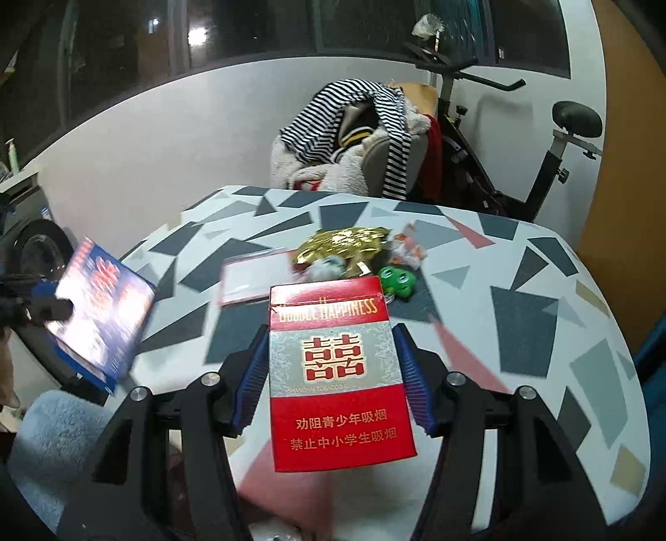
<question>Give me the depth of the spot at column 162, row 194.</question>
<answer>I'd say 1001 millimeters.</answer>
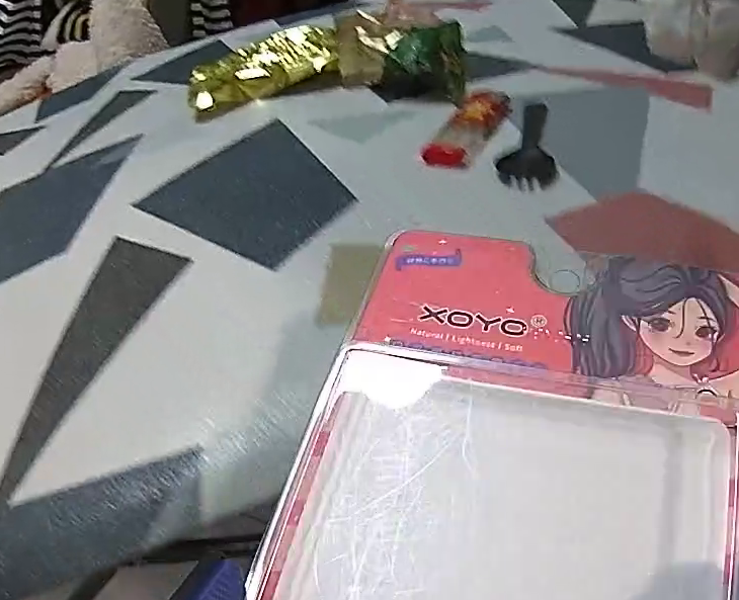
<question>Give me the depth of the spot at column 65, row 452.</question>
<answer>I'd say 195 millimeters.</answer>
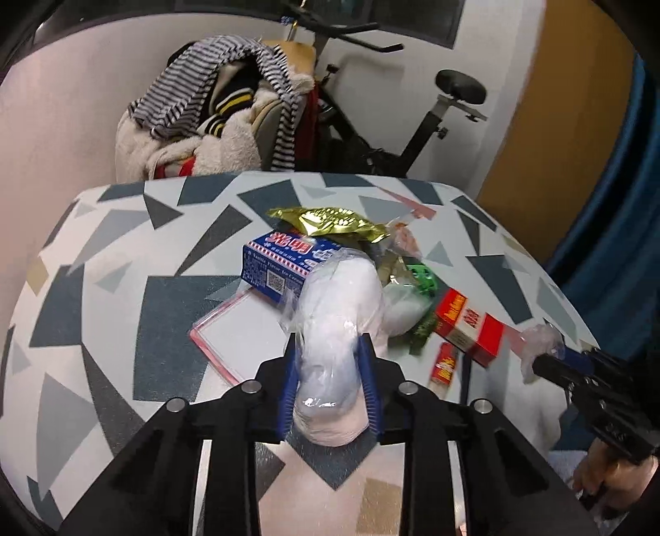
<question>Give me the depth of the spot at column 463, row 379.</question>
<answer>I'd say 221 millimeters.</answer>
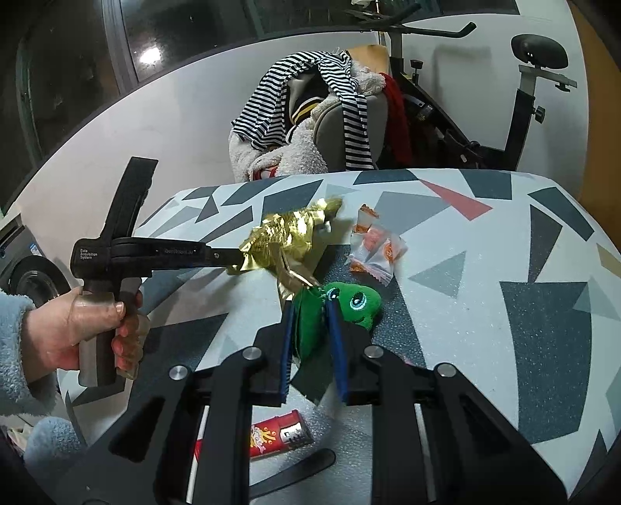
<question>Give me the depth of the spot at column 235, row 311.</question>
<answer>I'd say 220 millimeters.</answer>
